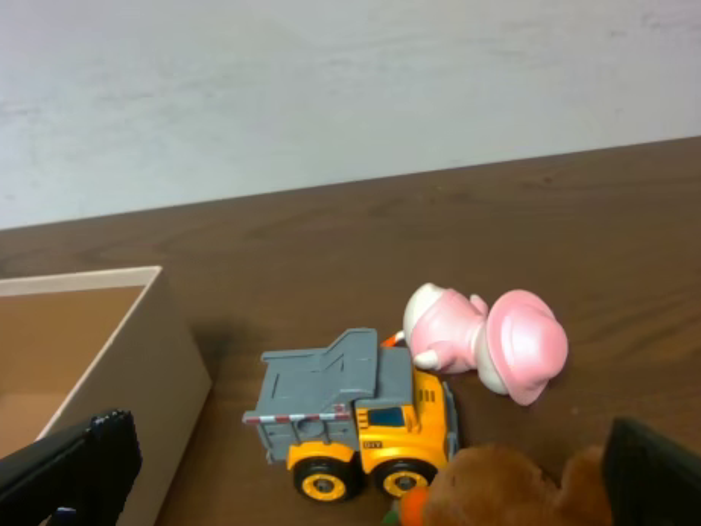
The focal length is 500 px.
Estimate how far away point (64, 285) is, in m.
0.29
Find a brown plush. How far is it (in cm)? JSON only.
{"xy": [497, 503], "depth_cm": 17.7}
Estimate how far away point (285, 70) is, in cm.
54.0
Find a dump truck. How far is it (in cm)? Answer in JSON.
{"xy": [353, 418], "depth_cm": 23.3}
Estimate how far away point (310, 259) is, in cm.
47.5
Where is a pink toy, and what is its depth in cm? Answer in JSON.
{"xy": [505, 341], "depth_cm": 27.4}
